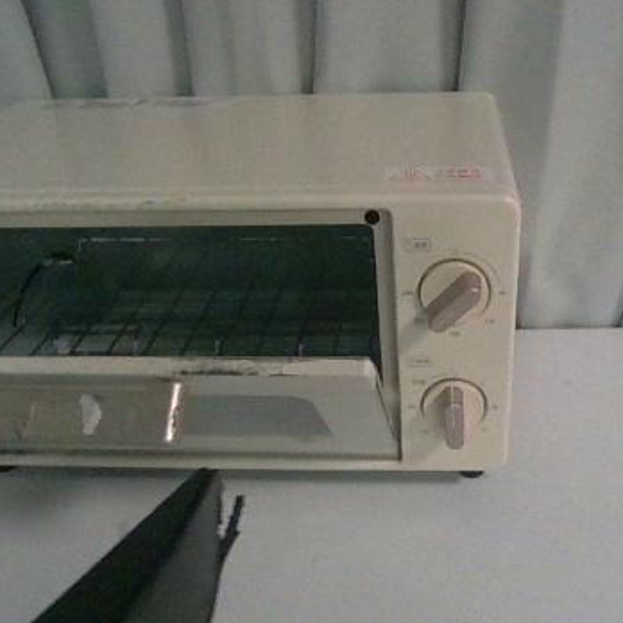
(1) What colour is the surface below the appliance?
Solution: White
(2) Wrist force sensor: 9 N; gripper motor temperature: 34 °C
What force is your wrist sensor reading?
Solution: 9 N
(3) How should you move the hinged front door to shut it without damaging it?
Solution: Push it up gently
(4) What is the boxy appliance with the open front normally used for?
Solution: It is normally used for toasting or heating food.
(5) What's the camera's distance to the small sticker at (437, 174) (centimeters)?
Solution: 34.7
